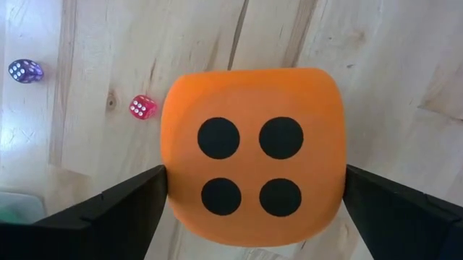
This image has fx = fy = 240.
Input: To push the tiny purple die at (24, 69) away from the orange die at (253, 141), should I put my hand on the right or left side of the tiny purple die at (24, 69), as seen from the camera?
Output: Right
Input: Would the tiny purple die at (24, 69) have to move rightward in the image to sit directly above or below the orange die at (253, 141)?
Output: Yes
Input: Which would a tape measure from the camera show a bigger reading for, the tiny purple die at (24, 69) or the orange die at (253, 141)?
Output: The tiny purple die
